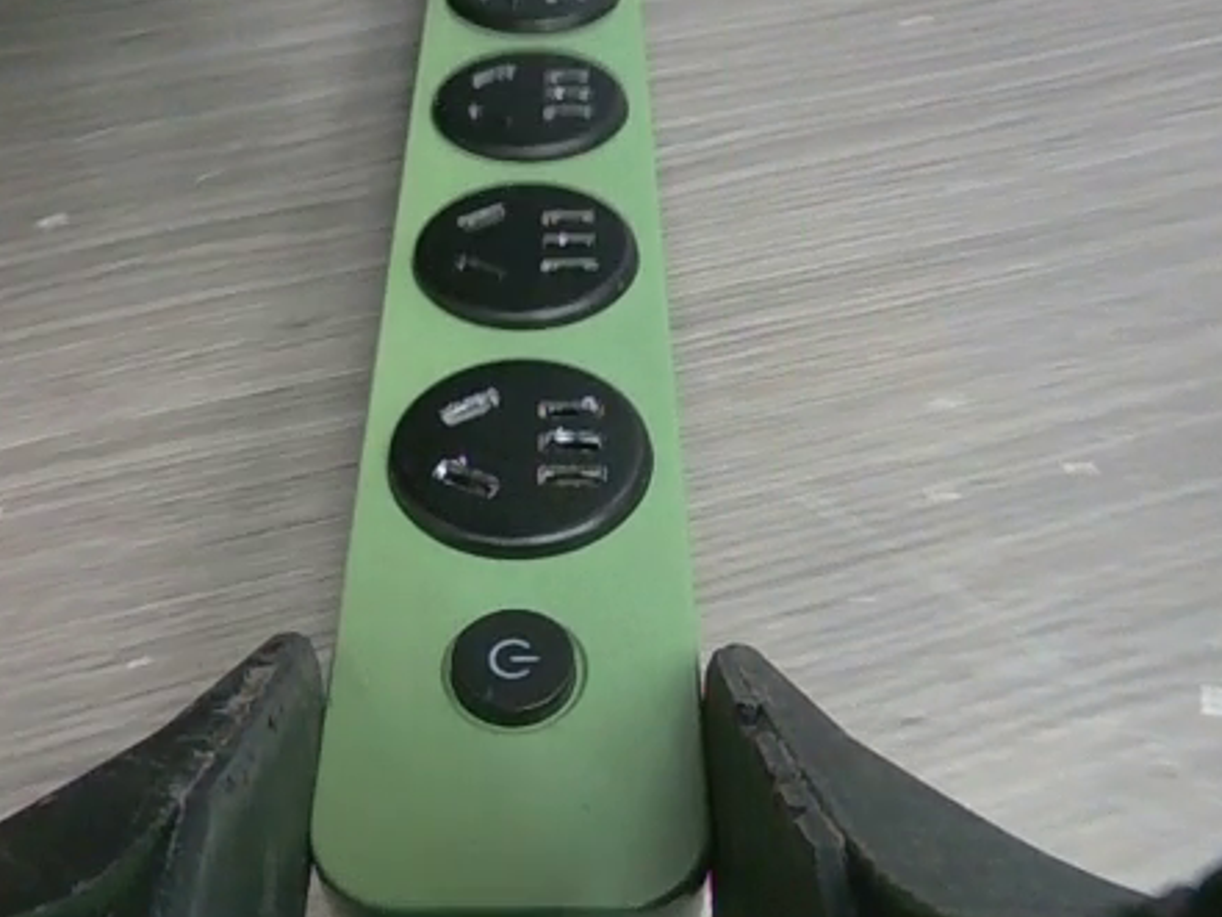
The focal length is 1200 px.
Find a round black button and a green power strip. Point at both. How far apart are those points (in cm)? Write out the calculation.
Round black button: at (511, 652), depth ≈ 14.1 cm
Green power strip: at (511, 829), depth ≈ 13.3 cm
Offset in the image plane ≈ 1.9 cm
Depth offset = 14.1 - 13.3 = 0.8 cm
Total distance = √(offset in the image plane² + depth offset²) = √(1.9² + 0.8²) = 2.1 cm
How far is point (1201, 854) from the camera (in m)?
0.237
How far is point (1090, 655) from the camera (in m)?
0.251
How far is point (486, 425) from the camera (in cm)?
15.8
